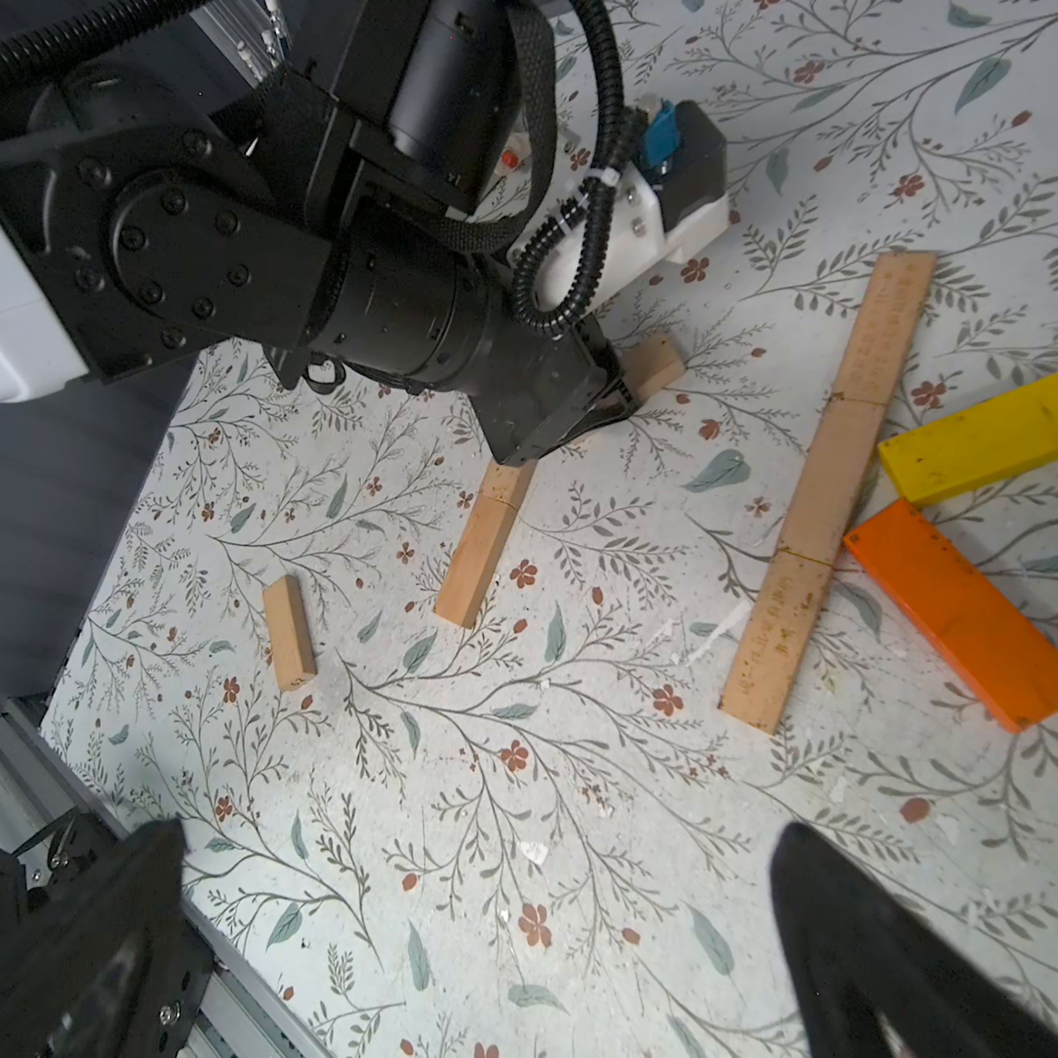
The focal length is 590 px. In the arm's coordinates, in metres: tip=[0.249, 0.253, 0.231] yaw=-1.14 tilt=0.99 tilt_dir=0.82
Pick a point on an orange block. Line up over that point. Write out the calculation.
Orange block: at (966, 614)
Going straight down, the gripper lands at: (726, 827)
Gap right in the image ≈ 0.105 m
Gap up in the image ≈ 0.074 m
Image right, in the arm's axes = (cos(yaw), sin(yaw)) = (cos(-1.14), sin(-1.14)) = (0.418, -0.909)
Image up, in the arm's axes = (-sin(yaw), cos(yaw)) = (0.909, 0.418)
Move = gap right * image right + gap up * image up = 0.105 * (0.418, -0.909) + 0.074 * (0.909, 0.418) = (0.111, -0.065) m
Goal = tip + move = (0.249, 0.253) + (0.111, -0.065) = (0.360, 0.188) m
Length of the move = sqrt(0.111^2 + (-0.065)^2) = 0.129 m
Lined up to begin with (within 0.02 m)? 0.129 >= 0.02, so no
